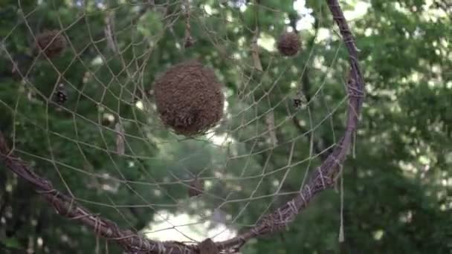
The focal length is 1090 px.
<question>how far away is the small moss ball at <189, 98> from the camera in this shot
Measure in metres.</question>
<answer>~2.149m</answer>
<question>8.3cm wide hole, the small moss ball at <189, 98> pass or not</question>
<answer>nope</answer>
